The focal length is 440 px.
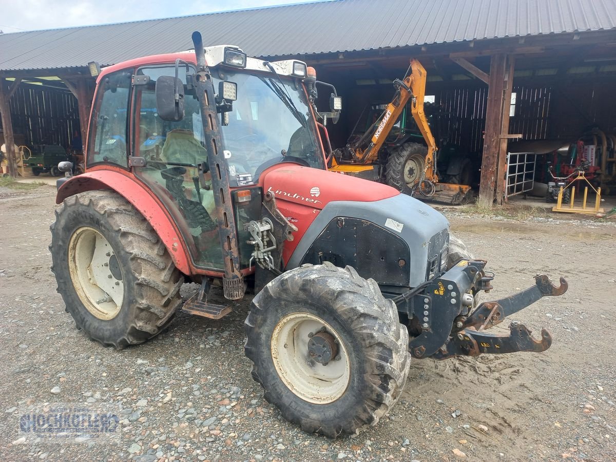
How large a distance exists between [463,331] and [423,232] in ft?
2.17

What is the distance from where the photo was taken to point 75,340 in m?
3.58

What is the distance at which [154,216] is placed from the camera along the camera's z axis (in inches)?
126

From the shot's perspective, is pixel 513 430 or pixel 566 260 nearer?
pixel 513 430

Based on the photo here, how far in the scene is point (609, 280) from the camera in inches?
199

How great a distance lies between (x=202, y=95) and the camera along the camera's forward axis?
2768mm

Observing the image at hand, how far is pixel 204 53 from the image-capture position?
283cm

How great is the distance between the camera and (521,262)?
18.9 ft

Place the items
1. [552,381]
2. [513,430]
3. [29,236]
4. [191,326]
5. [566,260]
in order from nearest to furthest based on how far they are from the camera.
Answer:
[513,430] < [552,381] < [191,326] < [566,260] < [29,236]

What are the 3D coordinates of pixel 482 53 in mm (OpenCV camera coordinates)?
(3628, -3703, 9242)

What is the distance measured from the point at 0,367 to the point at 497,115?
31.0 feet

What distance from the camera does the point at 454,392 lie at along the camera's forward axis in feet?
9.57

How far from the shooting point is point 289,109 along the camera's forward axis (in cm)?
343

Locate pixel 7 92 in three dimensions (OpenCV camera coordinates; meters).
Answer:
(-10.02, -4.61, 14.80)

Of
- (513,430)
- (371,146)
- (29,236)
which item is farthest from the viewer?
(371,146)

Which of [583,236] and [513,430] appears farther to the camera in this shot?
[583,236]

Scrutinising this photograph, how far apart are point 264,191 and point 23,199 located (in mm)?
10539

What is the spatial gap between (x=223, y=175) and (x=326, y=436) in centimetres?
166

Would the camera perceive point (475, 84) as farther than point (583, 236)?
Yes

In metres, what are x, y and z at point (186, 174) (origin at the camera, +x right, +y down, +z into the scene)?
(-0.86, -0.40, 3.13)

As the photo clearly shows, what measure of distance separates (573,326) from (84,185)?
438 centimetres

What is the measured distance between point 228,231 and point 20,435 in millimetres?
1636

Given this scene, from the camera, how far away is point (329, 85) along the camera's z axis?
4008 mm
